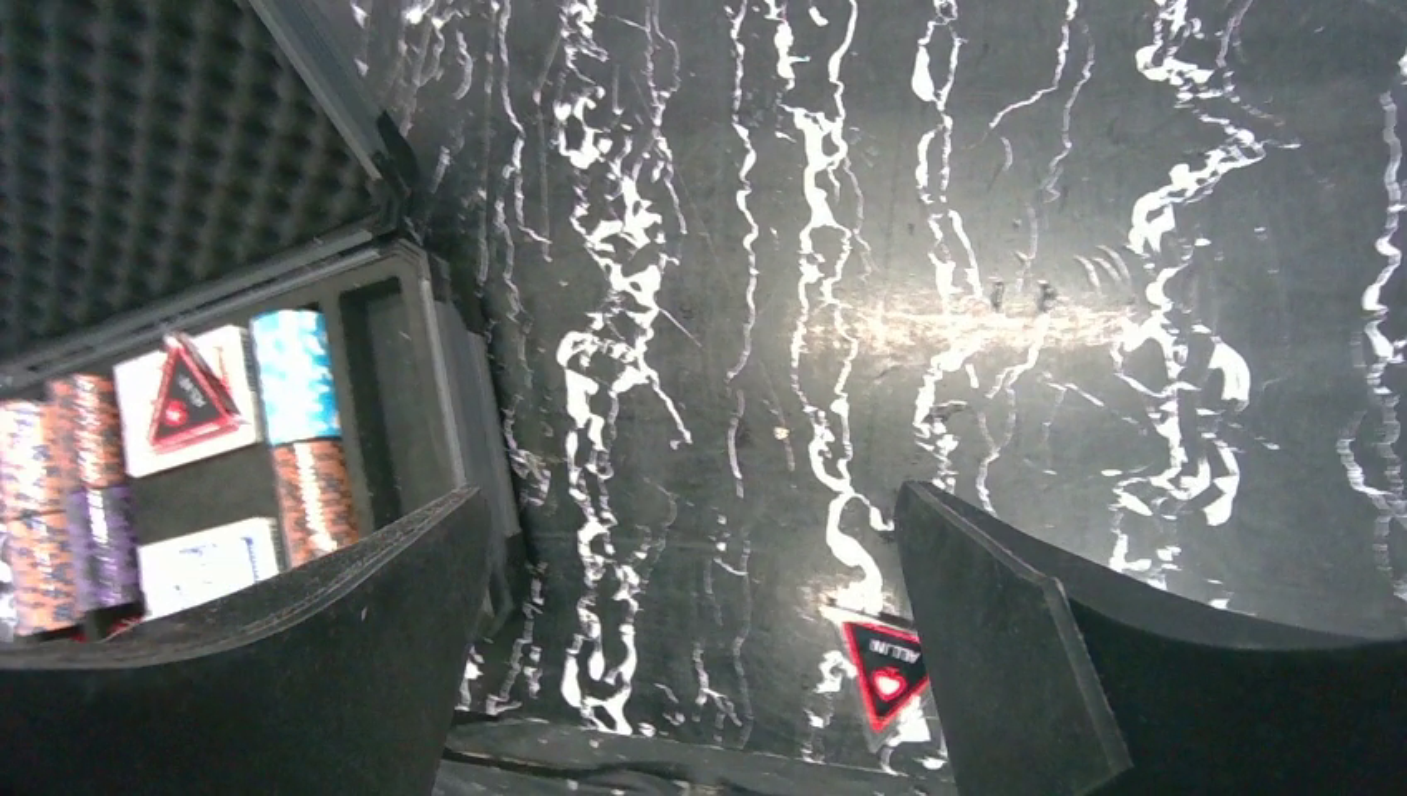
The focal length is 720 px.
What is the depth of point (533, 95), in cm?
41.1
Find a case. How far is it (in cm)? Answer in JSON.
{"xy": [457, 398], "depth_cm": 36.4}
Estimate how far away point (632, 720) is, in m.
0.380
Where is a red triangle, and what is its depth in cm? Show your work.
Pixel: (885, 664)
Endpoints: (876, 620), (901, 709)
Span in pixels = √((901 − 876)² + (709 − 620)²) = 92 px
Real span ≈ 4.3 cm
Distance from the camera = focal length × real span ÷ span in pixels = 720 × 4.3 ÷ 92 = 33.7 cm
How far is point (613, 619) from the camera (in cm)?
38.6
